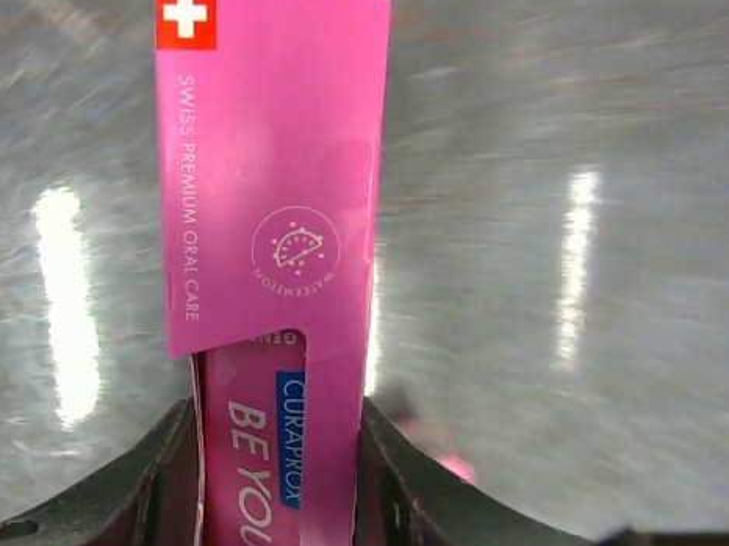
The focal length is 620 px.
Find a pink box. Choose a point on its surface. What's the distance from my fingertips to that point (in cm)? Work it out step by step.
Where the fingertips would meet: at (275, 413), depth ≈ 14.9 cm
Pink box: at (268, 60), depth ≈ 9.3 cm
Ahead = object depth - fingertip depth = 9.3 - 14.9 = -5.6 cm
Right of the fingertips ≈ -0.1 cm
Down from the fingertips ≈ -6.1 cm
Total distance = √(ahead² + right² + down²) = √((-5.6)² + (-0.1)² + (-6.1)²) = 8.3 cm
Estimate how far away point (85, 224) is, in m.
0.174
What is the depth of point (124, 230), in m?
0.176
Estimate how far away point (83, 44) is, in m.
0.162
